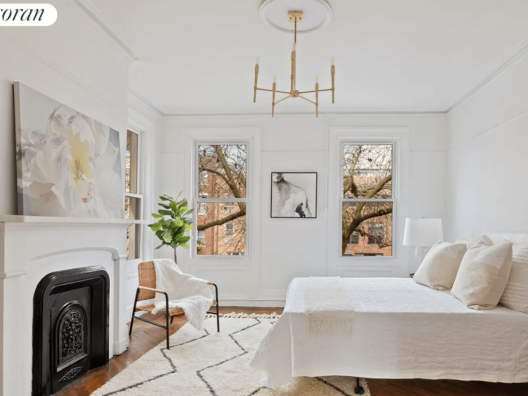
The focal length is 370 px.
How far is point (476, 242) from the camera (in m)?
3.277
